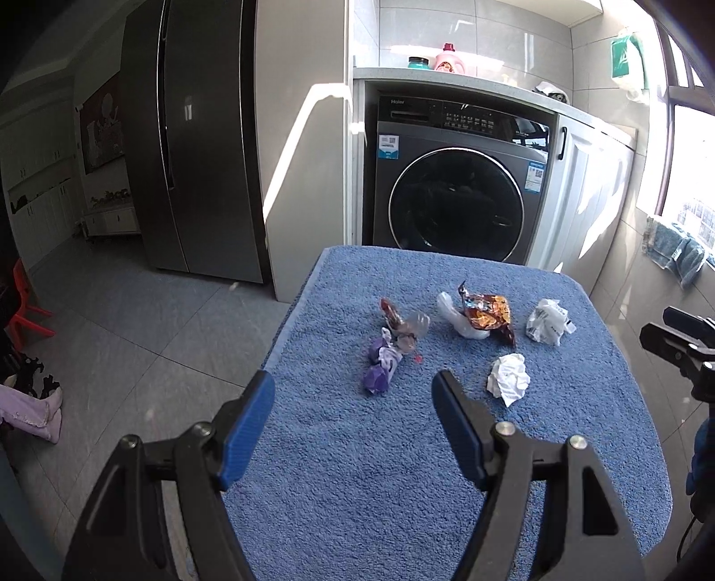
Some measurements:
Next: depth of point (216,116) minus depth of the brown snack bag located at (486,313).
My estimate is 0.444 m.
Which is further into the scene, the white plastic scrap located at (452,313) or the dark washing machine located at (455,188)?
the dark washing machine
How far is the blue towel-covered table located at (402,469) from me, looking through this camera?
0.220 m or so.
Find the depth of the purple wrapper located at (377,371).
Somewhere near 0.283 m.
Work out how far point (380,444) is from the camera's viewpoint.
Maybe 0.242 m.
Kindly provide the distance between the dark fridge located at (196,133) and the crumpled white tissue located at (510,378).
~1.283 m
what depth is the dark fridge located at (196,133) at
Its depth is about 0.847 m.
